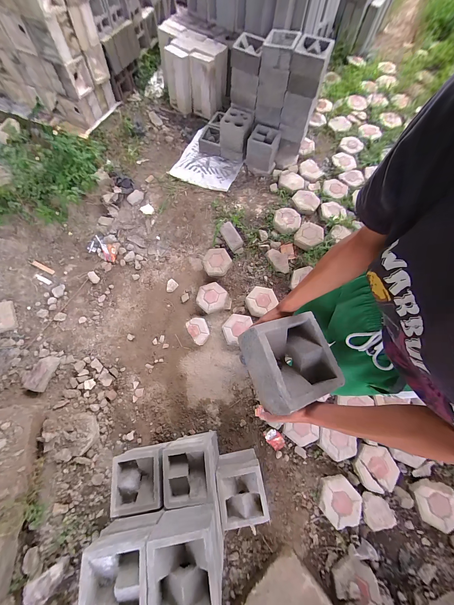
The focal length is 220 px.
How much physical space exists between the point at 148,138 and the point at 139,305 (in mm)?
1456

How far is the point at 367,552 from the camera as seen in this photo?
40.21 inches

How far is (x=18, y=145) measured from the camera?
1417 mm

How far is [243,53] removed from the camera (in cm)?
140.4

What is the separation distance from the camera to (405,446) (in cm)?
37.7

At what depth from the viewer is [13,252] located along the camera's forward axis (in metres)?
1.561

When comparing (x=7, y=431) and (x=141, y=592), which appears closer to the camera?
(x=141, y=592)

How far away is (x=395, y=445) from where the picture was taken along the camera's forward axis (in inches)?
15.32

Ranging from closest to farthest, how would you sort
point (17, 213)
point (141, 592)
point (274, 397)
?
point (274, 397), point (141, 592), point (17, 213)

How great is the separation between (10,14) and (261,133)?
1586 mm

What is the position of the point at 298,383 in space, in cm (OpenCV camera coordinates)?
(16.8, 18.9, 52.1)

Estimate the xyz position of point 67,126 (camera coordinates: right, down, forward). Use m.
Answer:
(-1.234, -1.362, 1.720)

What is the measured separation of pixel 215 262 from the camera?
158.6 cm

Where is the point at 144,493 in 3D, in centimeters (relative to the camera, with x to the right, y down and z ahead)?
(-33.7, 78.3, 91.4)

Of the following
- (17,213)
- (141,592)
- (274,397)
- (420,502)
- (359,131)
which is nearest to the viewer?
(274,397)

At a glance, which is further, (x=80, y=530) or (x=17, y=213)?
(x=17, y=213)

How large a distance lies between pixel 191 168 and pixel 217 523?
7.094 ft

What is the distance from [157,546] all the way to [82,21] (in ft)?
8.893

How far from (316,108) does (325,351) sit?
2.424m

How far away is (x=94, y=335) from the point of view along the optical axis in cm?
148.8

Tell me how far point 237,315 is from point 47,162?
1.594 meters

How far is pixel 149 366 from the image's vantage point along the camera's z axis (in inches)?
56.81

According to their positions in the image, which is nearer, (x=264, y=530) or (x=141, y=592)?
(x=141, y=592)
